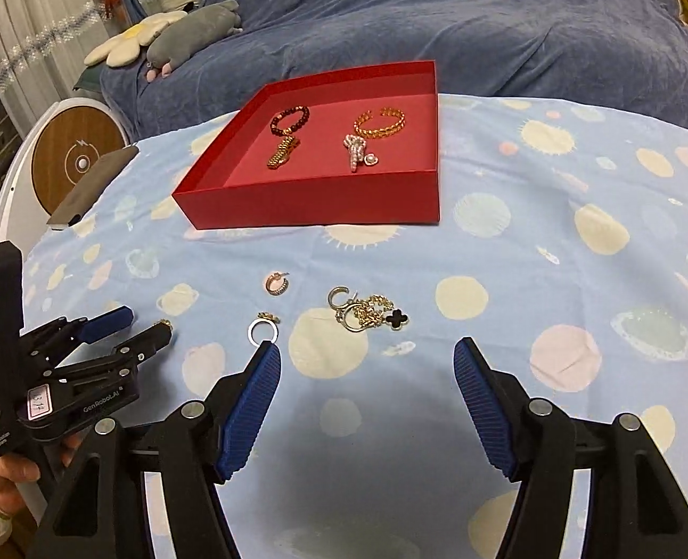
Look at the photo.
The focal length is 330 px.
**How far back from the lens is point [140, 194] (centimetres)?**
39.3 cm

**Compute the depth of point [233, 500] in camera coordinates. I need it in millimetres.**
155 mm

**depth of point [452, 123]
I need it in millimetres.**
313 mm

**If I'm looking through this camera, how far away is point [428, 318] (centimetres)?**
20.0 cm

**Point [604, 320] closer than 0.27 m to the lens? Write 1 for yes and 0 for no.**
1

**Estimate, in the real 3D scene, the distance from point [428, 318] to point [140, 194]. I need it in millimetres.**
421 mm

